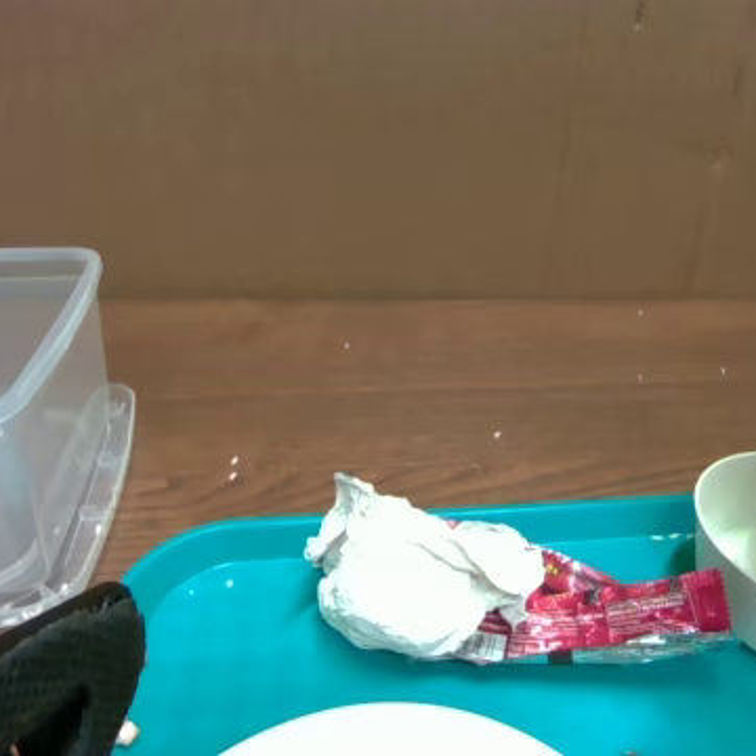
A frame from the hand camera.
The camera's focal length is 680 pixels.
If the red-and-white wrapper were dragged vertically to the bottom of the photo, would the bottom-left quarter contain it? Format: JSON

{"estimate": "no"}

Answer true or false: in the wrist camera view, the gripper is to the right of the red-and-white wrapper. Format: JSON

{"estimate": "false"}

